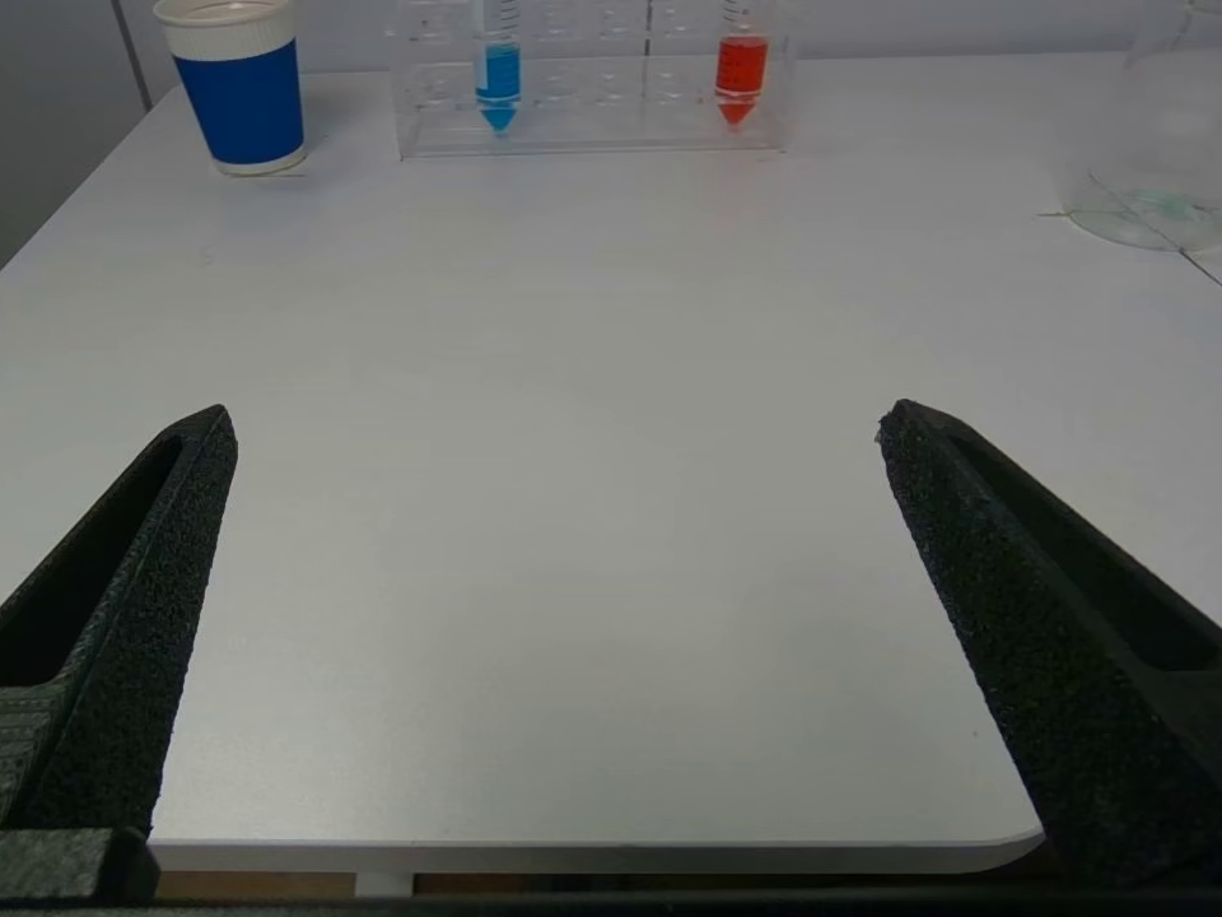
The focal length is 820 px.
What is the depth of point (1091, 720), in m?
0.077
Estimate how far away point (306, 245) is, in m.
0.435
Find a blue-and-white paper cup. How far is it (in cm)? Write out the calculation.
Location: (232, 99)
Opposite edges: (186, 89), (298, 79)
Apparent size = √((298 - 186)² + (89 - 79)²) = 112 px
Real size ≈ 6.5 cm
Distance = focal length · real size / apparent size = 820 · 6.5 / 112 = 47.6 cm
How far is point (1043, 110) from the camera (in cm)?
53.2
